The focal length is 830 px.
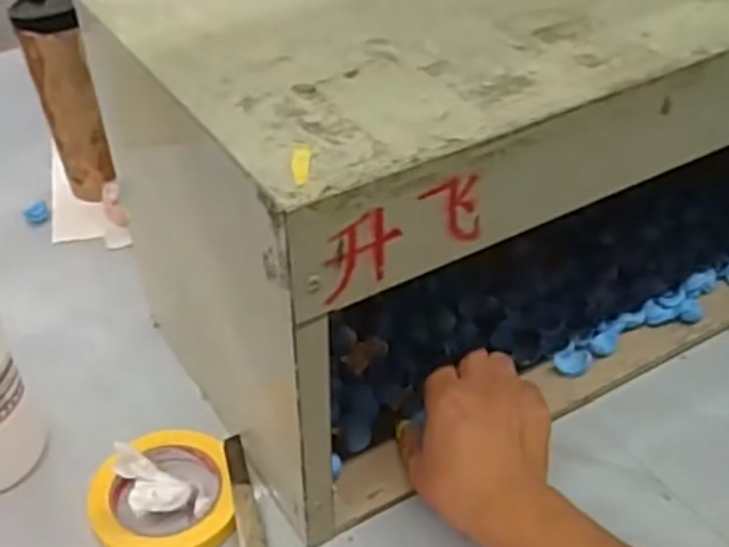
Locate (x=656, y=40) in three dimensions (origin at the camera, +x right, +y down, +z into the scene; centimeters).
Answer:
(16.4, -12.8, 49.6)

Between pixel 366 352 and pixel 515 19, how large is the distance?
265 mm

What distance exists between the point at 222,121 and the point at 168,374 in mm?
300

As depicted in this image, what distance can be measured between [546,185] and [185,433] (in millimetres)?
315

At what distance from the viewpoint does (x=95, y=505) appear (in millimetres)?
558

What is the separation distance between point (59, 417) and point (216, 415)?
12.1 cm

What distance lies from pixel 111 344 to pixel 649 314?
455mm

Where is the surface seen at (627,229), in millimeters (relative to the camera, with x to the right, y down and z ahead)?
(239, -36, 775)

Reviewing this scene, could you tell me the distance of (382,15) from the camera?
0.526 meters

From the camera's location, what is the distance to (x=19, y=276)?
77.6 centimetres

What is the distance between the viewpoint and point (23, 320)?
2.392ft

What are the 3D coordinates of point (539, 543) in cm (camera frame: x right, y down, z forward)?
(9.9, 15.5, 45.7)

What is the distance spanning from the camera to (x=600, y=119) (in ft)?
1.512

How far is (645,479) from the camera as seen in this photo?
59.7 centimetres

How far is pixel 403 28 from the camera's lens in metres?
0.513

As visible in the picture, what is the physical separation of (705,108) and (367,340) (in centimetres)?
29.1

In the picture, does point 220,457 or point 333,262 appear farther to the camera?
point 220,457

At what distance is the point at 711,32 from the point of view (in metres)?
0.501

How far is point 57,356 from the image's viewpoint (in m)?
0.688
